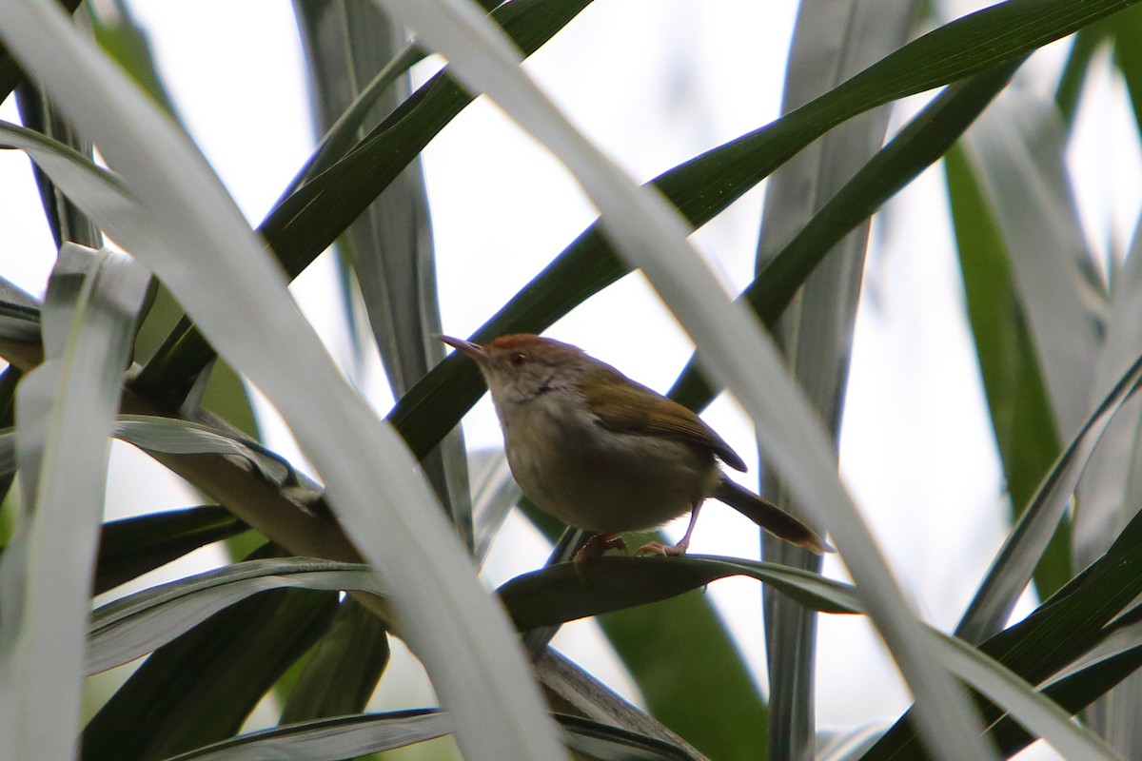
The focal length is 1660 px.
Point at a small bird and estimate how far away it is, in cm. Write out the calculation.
Location: (609, 446)
Opposite edges: (438, 337), (821, 553)
Size in pixels = sqrt((821 - 438)^2 + (553 - 337)^2) = 440 px
Actual size ≈ 10.8 cm
Distance from the camera = focal length * actual size / size in pixels = 1660 * 10.8 / 440 = 40.7 cm
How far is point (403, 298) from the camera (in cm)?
31.1
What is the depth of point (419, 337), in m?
0.312
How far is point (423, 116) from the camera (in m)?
0.278
